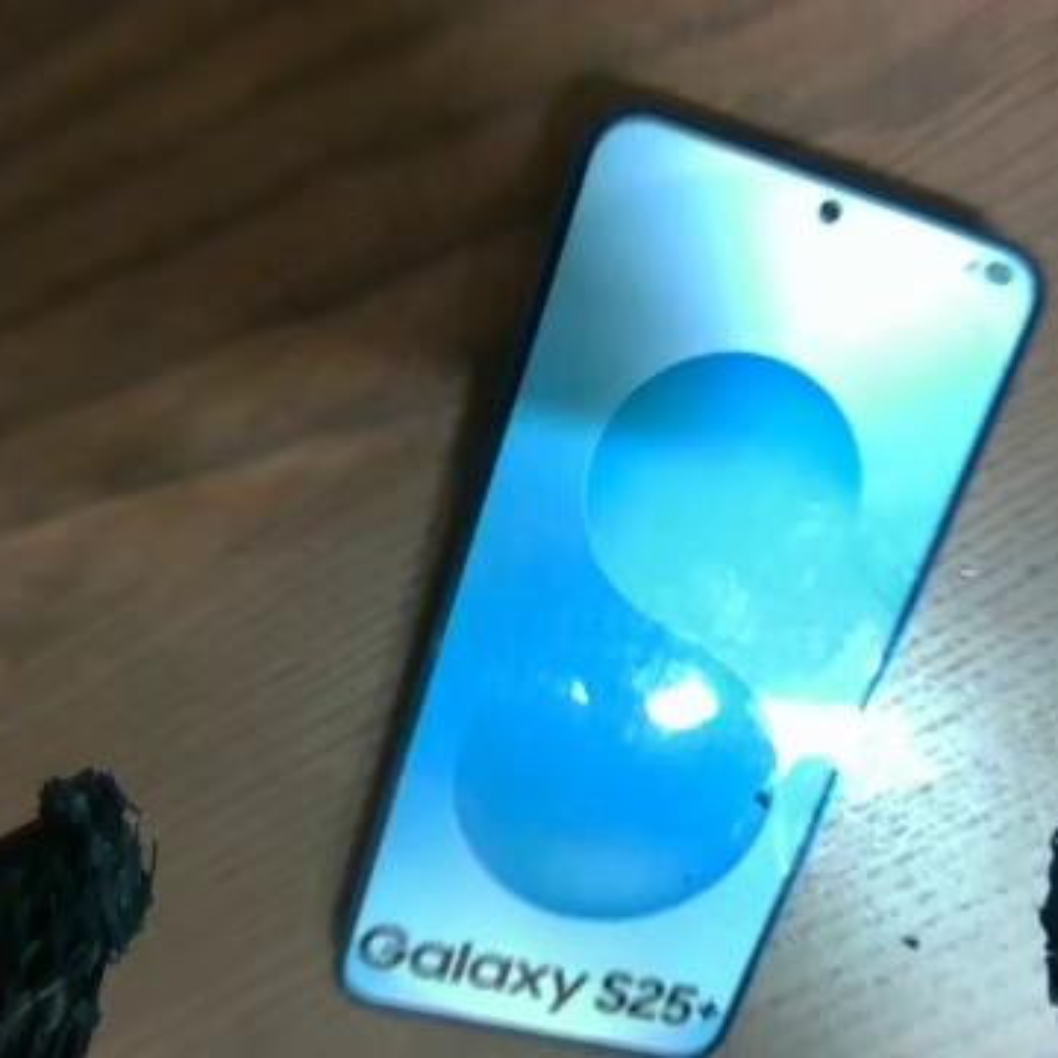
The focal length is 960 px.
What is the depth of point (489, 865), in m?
0.167
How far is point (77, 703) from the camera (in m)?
0.158
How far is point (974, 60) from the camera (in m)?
0.145
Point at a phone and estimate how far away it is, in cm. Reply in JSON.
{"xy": [783, 321], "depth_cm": 14.5}
